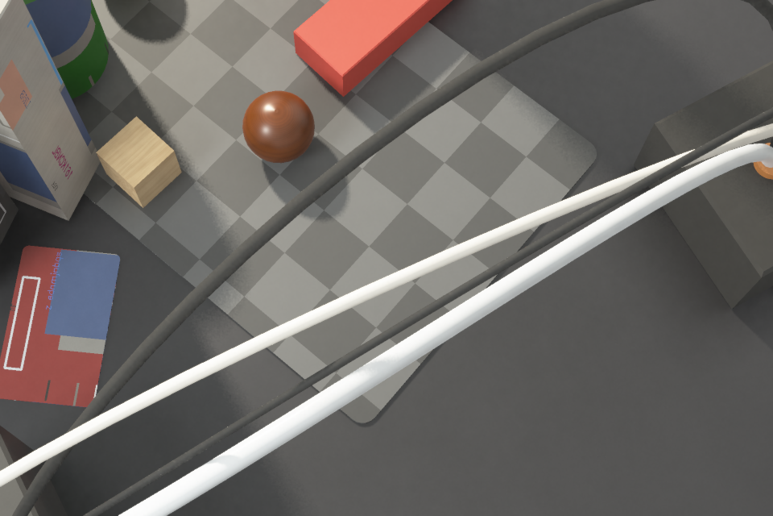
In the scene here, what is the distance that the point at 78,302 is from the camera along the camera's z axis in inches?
26.85

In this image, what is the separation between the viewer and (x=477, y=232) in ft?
2.29

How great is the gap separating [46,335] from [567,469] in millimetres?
286

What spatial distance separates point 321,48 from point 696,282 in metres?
0.24

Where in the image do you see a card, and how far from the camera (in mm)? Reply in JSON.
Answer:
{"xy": [58, 326], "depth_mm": 677}

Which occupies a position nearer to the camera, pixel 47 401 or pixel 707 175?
pixel 707 175

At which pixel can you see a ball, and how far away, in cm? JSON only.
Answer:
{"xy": [279, 126], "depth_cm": 67.6}

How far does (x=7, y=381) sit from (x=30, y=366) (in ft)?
0.05

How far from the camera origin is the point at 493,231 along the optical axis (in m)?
0.43

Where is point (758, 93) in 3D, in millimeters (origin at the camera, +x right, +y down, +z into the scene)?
(197, -87, 666)

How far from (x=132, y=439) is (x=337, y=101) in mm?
222

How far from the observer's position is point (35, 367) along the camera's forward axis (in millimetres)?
670

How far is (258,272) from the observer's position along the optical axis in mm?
688

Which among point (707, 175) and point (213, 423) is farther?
point (213, 423)

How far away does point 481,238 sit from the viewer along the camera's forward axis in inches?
16.97

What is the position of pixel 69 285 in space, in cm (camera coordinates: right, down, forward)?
(-17.3, 1.5, 68.5)

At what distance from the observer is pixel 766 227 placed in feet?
2.10

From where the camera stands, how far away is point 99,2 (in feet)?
2.43
